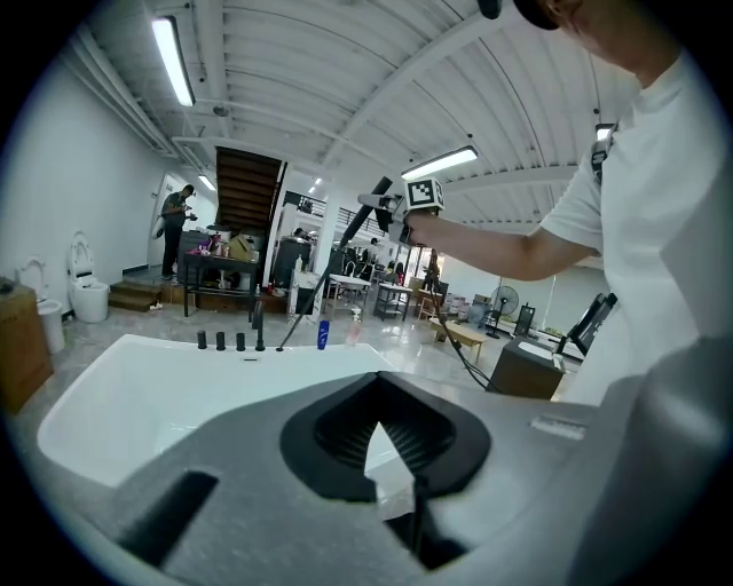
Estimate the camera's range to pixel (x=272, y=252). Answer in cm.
281

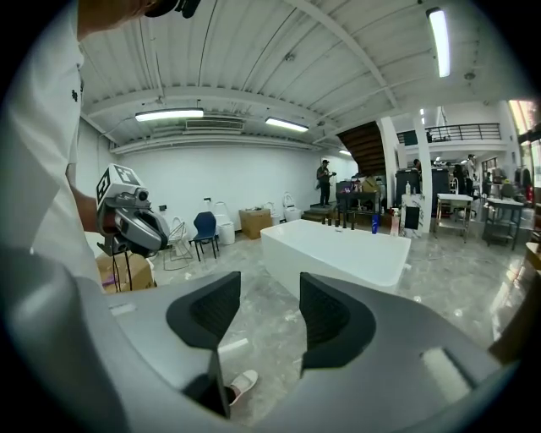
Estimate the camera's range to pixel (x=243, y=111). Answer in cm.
236

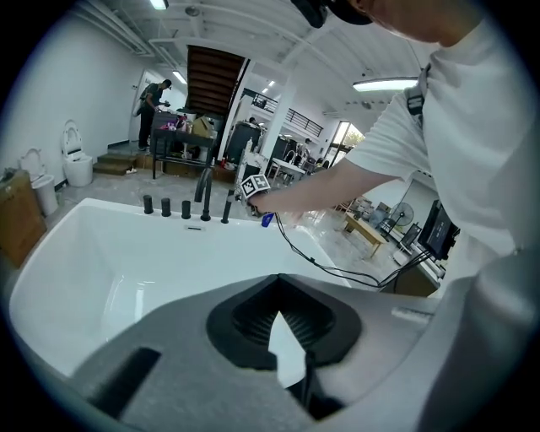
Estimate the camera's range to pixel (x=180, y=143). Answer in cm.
212

